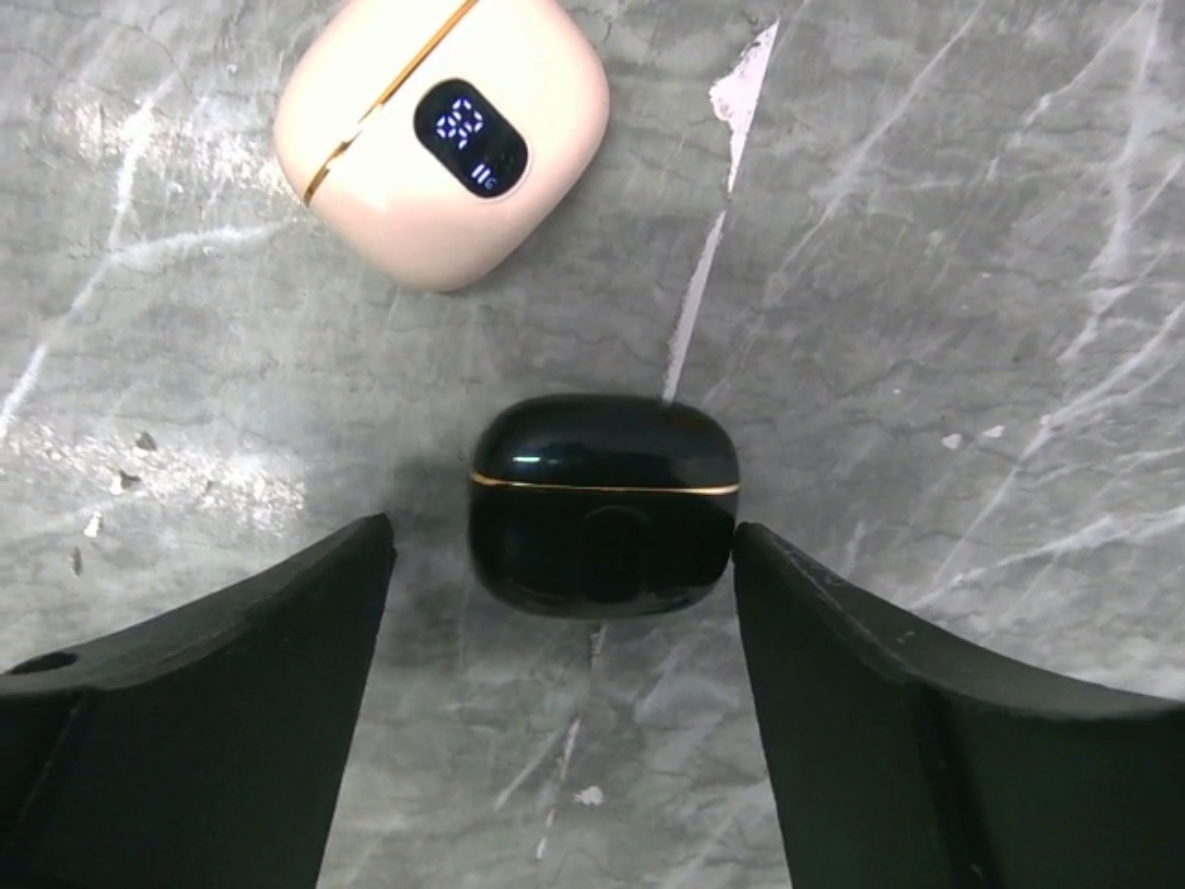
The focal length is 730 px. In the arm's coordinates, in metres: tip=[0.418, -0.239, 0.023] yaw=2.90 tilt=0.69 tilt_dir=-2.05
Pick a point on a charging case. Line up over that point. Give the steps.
Charging case: pixel (602, 495)
Going straight down, the gripper lands at: (561, 535)
Gap right in the image ≈ 0.005 m
Gap up in the image ≈ 0.012 m
Image right, in the arm's axes = (cos(yaw), sin(yaw)) = (cos(2.90), sin(2.90)) = (-0.971, 0.239)
Image up, in the arm's axes = (-sin(yaw), cos(yaw)) = (-0.239, -0.971)
Move = gap right × image right + gap up × image up = 0.005 × (-0.971, 0.239) + 0.012 × (-0.239, -0.971) = (-0.008, -0.010) m
Goal = tip + move = (0.418, -0.239) + (-0.008, -0.010) = (0.410, -0.249) m
Distance to move = √((-0.008)² + (-0.010)²) = 0.013 m
Lined up before the move (within 0.02 m)? 0.013 < 0.02, so yes
